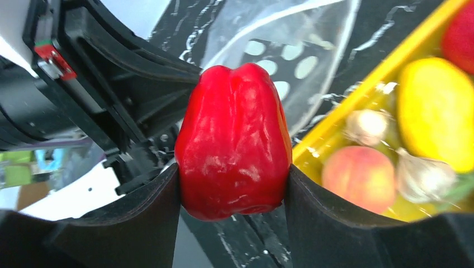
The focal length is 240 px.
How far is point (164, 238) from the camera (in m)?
0.11
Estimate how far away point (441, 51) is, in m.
0.24
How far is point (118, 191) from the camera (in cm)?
33.8
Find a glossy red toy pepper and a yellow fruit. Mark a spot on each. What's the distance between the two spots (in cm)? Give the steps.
Glossy red toy pepper: pixel (233, 140), depth ≈ 12.0 cm
Yellow fruit: pixel (433, 111), depth ≈ 23.4 cm
Difference in the image plane ≈ 19.5 cm
Depth difference = 23.4 − 12.0 = 11.4 cm
Total distance = √(difference in the image plane² + depth difference²) = √(19.5² + 11.4²) = 22.6 cm
